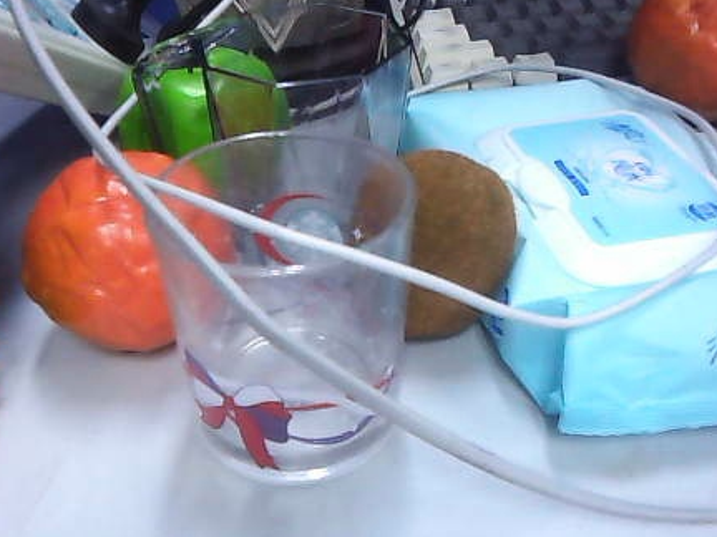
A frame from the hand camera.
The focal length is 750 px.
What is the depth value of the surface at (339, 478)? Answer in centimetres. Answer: Approximately 24.5cm.
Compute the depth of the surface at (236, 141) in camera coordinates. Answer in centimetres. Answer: The surface at (236, 141) sits about 24.6cm away.
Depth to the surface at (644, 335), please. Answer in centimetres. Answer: The depth is 24.5cm.
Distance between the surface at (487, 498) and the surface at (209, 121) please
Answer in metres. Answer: About 0.192m apart.
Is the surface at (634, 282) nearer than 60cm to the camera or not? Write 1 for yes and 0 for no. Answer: 1
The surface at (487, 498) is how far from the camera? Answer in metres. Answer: Around 0.239m.
